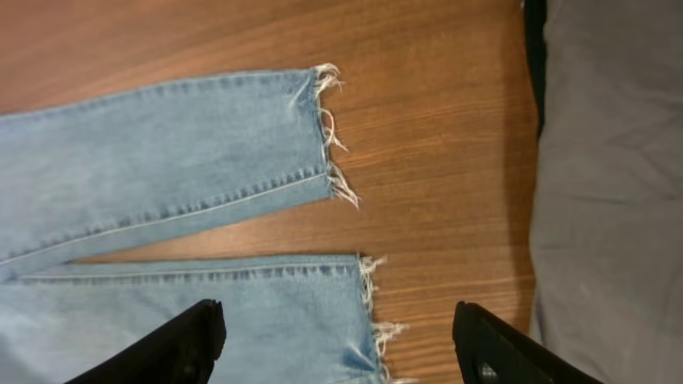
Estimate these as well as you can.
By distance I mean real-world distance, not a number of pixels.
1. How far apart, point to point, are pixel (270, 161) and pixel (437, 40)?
188 mm
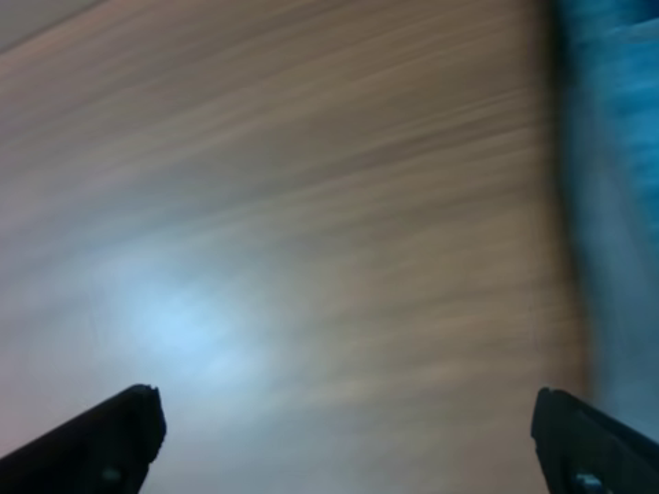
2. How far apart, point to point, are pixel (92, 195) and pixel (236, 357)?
197 mm
